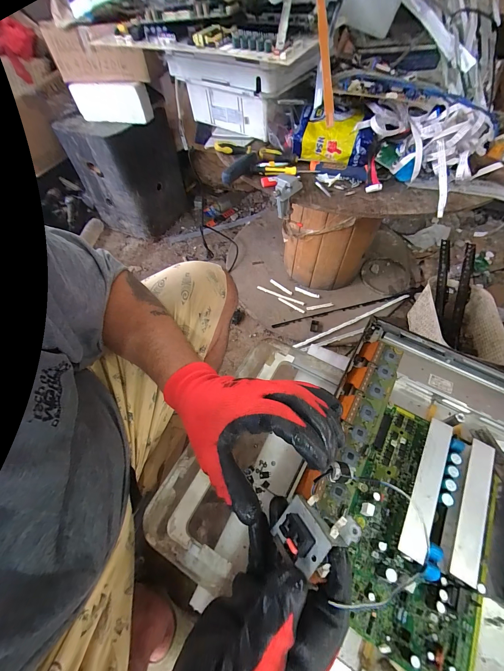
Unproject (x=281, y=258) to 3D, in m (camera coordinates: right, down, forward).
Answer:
(0.119, -0.311, 1.133)

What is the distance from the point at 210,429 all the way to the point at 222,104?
0.75 metres

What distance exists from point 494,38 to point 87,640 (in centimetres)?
154.0

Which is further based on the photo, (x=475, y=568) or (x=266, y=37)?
(x=266, y=37)

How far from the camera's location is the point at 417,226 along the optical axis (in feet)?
3.97

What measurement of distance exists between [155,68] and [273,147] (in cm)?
59.7

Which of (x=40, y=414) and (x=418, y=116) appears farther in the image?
(x=418, y=116)

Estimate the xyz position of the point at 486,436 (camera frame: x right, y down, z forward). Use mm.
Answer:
(353, 152, 420)

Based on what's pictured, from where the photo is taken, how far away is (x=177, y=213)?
1.26 metres

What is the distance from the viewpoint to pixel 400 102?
520 mm

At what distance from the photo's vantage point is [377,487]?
1.342ft

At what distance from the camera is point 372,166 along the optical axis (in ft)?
1.77

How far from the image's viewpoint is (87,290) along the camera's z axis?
31.1 centimetres

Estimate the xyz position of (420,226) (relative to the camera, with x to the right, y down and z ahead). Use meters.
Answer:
(0.734, -0.473, 1.217)

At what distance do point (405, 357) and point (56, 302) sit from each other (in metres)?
0.56

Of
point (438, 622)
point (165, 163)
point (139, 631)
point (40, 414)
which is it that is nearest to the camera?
point (40, 414)

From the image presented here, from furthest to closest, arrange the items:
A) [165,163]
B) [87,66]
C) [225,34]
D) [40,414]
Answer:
[165,163], [87,66], [225,34], [40,414]

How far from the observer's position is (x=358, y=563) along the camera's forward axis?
36.4 centimetres

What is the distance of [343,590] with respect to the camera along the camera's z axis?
19.0 cm

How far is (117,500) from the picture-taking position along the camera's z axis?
33.8cm

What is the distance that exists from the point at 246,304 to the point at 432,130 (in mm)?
667

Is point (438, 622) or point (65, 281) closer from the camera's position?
point (65, 281)

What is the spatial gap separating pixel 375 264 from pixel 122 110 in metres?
1.03
